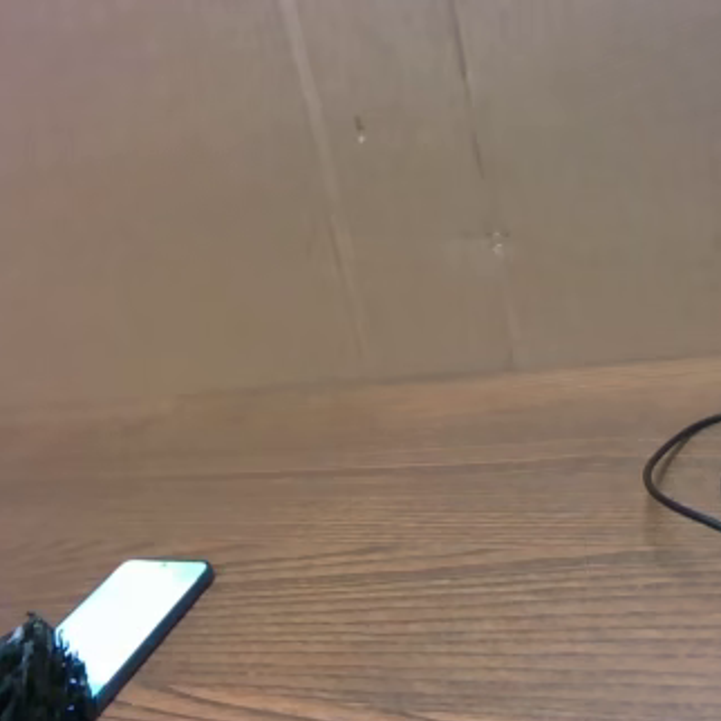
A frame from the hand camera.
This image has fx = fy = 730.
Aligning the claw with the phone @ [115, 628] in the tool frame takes 19 centimeters to the left and 23 centimeters down.
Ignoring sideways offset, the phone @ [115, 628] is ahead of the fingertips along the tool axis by 26 centimeters.
